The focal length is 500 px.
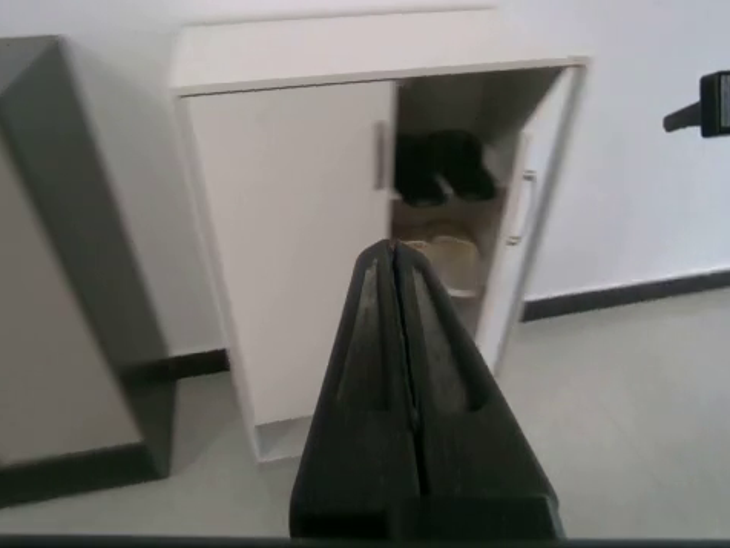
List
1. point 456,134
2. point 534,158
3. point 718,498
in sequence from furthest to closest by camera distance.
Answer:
point 718,498, point 456,134, point 534,158

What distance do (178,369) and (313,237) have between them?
0.700 meters

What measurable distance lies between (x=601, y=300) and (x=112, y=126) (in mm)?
1330

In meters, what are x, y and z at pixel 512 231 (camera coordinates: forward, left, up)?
(0.826, -0.234, 0.068)

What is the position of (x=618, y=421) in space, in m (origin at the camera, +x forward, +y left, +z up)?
(1.255, -0.613, -0.357)

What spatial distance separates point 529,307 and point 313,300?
0.810 m

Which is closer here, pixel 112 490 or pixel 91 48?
pixel 91 48

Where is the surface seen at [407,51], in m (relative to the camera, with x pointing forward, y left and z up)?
(0.690, -0.055, 0.297)

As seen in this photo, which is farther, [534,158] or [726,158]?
[726,158]

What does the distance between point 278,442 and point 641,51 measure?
111.4 centimetres

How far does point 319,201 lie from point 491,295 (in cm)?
37.3

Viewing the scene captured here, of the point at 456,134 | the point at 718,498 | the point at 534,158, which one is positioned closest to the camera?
the point at 534,158

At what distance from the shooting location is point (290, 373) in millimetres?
951

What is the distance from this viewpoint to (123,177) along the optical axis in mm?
948

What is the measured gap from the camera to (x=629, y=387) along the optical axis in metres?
1.321

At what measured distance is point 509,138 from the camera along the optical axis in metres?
0.879

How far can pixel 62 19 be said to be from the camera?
0.777m

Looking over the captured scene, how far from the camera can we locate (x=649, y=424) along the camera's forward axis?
1.255 meters

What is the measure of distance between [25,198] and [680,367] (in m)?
1.501

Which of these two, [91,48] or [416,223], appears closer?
[91,48]

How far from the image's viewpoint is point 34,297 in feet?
2.371

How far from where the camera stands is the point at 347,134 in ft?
2.219

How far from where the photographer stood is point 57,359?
31.69 inches
